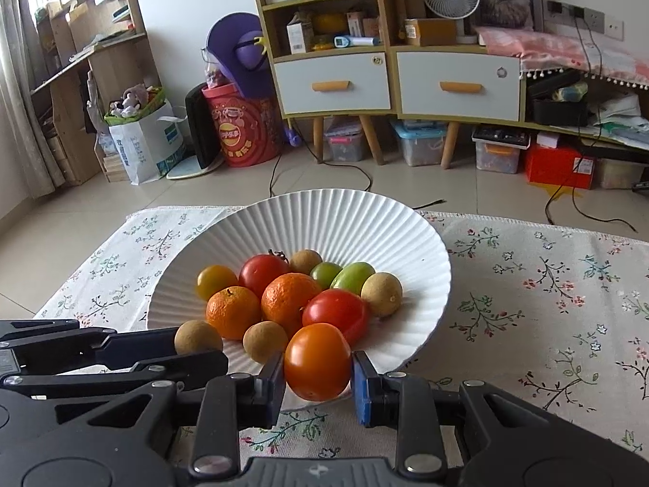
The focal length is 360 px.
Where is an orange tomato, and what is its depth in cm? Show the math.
Location: (318, 354)
Endpoints: (317, 323), (317, 401)
Span in pixels = 401 - 323 = 78 px
Physical span ≈ 3.0 cm
Distance from the camera = focal length * physical span / span in pixels = 360 * 3.0 / 78 = 13.8 cm
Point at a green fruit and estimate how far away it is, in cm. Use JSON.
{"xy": [353, 277], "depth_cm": 22.5}
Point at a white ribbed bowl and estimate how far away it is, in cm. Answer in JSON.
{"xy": [348, 225], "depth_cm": 28.8}
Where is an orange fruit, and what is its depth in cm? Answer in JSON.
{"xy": [233, 309], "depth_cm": 21.7}
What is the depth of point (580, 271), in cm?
23.8
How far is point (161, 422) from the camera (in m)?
0.070
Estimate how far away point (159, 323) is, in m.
0.224
